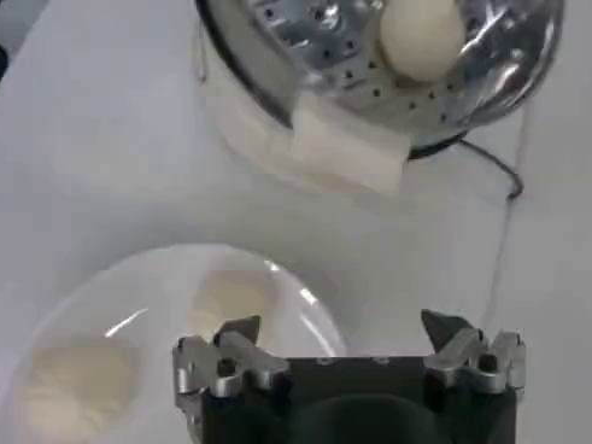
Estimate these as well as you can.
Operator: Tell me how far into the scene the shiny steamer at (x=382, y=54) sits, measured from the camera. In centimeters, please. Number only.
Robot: 33
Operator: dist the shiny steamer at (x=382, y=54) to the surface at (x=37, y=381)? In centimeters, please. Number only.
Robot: 40
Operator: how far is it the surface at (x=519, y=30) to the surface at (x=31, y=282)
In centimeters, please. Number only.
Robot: 48
